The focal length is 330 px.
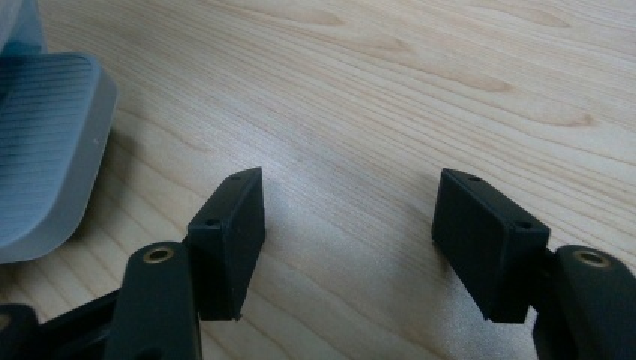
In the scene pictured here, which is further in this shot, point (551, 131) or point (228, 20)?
point (228, 20)

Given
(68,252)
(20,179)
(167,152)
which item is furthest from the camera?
(167,152)

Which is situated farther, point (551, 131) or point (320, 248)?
point (551, 131)

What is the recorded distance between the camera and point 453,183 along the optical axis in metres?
0.083

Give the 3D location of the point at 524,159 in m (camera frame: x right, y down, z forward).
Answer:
(0.077, -0.007, 0.121)

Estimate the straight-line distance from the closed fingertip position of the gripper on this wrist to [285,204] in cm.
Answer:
2.0

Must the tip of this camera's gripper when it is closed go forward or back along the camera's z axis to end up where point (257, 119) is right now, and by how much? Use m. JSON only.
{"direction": "forward", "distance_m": 0.020}

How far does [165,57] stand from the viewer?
151mm

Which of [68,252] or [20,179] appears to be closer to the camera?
[20,179]

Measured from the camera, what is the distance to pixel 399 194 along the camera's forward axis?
115mm

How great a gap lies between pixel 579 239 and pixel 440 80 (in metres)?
0.079

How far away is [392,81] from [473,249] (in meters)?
0.089

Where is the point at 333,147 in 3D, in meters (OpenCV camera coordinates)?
(0.006, -0.012, 0.125)

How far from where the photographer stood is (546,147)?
12.4 cm

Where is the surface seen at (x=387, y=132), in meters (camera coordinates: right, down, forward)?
(0.028, -0.018, 0.128)

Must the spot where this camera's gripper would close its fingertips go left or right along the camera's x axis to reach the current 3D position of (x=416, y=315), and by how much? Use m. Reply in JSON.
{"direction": "right", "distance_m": 0.020}

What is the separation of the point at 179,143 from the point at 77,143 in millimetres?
39

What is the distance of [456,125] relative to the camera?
0.424 ft

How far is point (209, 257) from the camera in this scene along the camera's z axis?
0.216ft

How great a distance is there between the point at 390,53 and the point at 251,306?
123 millimetres

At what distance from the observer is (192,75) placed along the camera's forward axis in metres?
0.145

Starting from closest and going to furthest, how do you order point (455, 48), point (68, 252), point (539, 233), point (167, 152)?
point (539, 233) < point (68, 252) < point (167, 152) < point (455, 48)

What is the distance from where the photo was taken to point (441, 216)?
90 millimetres

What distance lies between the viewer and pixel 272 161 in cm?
12.2

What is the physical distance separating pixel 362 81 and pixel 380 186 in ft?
0.170

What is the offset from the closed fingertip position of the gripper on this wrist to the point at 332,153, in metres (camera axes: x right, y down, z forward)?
(-0.003, -0.016, 0.011)

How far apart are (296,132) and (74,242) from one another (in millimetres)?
84
